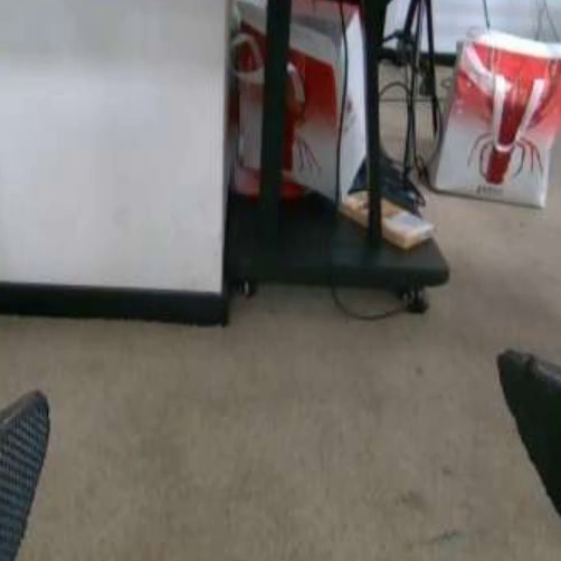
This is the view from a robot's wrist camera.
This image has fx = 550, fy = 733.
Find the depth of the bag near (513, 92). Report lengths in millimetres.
1352 millimetres
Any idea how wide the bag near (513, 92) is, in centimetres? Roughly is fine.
27 centimetres
